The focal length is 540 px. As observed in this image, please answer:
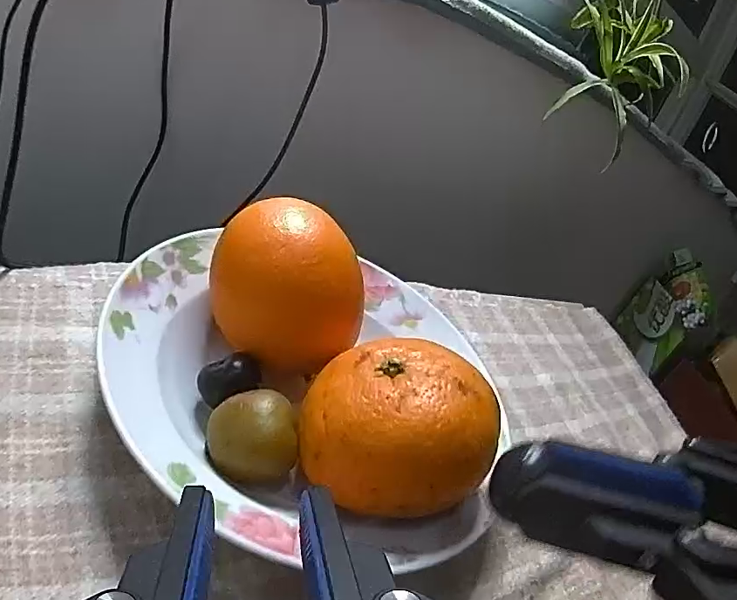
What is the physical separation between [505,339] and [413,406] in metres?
0.218

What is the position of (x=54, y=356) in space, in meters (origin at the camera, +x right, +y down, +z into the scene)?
(-0.125, 0.021, 0.189)

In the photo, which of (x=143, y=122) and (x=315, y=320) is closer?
(x=315, y=320)

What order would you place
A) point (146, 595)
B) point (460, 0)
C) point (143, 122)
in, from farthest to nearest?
point (460, 0), point (143, 122), point (146, 595)

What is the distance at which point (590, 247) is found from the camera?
675 millimetres

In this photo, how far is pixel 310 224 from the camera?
210 mm

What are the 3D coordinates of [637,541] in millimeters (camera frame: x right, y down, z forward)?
(69, 55, 111)

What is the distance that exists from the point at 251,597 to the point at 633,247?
735 mm

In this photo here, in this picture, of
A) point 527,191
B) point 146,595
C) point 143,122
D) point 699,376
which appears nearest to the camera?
point 146,595

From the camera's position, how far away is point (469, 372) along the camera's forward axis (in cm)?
18.2

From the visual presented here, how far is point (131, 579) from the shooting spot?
7.6cm

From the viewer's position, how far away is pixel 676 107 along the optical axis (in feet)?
5.541

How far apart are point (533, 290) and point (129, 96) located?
0.531 m

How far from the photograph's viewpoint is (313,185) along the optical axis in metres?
0.434

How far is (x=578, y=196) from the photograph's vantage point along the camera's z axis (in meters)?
0.592

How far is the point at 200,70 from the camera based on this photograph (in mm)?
330

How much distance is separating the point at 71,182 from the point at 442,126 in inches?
11.92

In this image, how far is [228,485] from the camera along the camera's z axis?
16.7cm

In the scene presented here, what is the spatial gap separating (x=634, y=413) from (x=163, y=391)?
0.353 m

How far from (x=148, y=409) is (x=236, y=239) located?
0.075 metres

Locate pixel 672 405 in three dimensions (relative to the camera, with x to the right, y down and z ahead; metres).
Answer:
(0.510, 0.151, 0.771)

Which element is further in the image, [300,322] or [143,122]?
[143,122]

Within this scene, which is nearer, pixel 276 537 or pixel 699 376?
pixel 276 537
